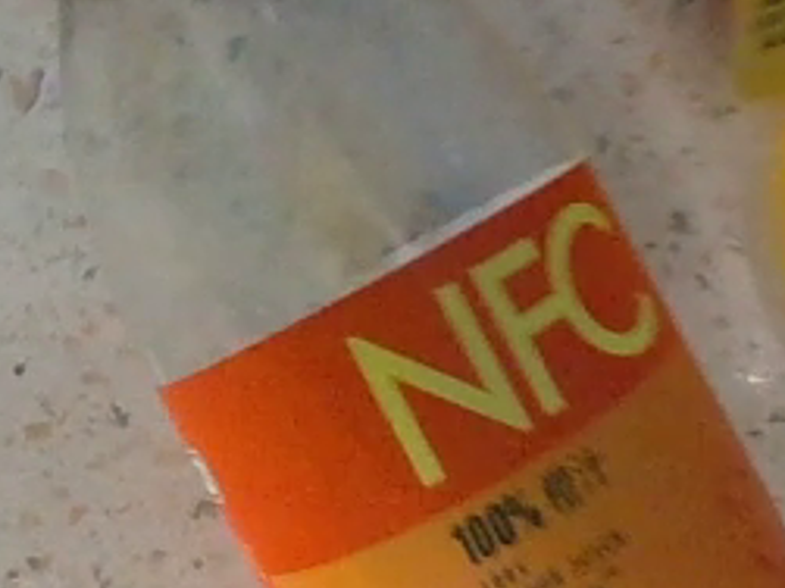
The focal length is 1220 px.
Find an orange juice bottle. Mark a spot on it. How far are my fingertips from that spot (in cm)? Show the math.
Where the fingertips would meet: pixel (485, 564), depth ≈ 9.3 cm
Orange juice bottle: pixel (508, 523), depth ≈ 11.9 cm
Ahead = object depth − fingertip depth = 11.9 − 9.3 = 2.6 cm
Right of the fingertips ≈ 0.3 cm
Down from the fingertips ≈ 0.6 cm
Straight-line distance = √(ahead² + right² + down²) = √(2.6² + 0.3² + 0.6²) = 2.7 cm
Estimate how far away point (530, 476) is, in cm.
12.0
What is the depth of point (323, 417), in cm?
12.0
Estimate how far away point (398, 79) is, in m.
0.133
